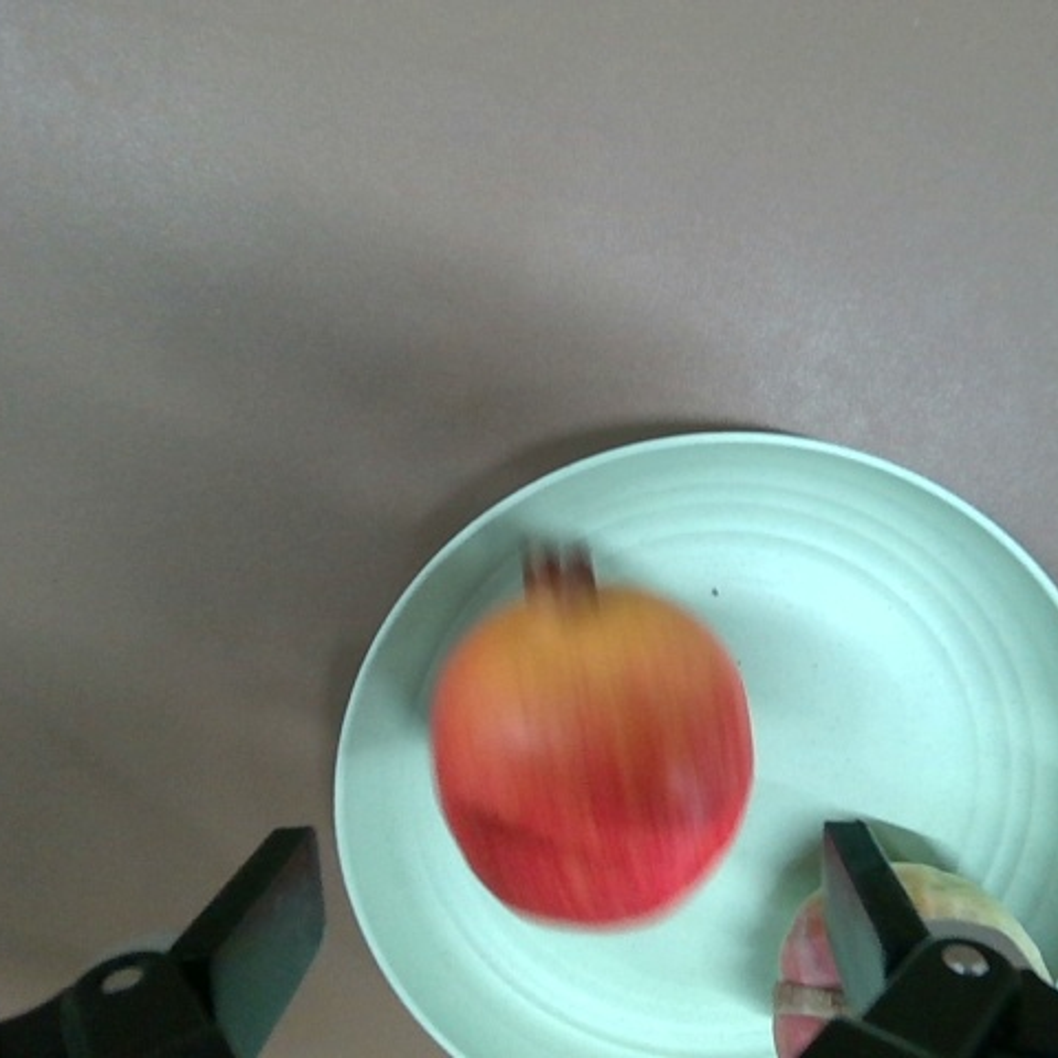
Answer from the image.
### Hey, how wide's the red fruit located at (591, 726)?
7.2 cm

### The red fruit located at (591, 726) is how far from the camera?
17.1 cm

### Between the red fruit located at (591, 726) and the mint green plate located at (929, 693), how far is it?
12.3 cm

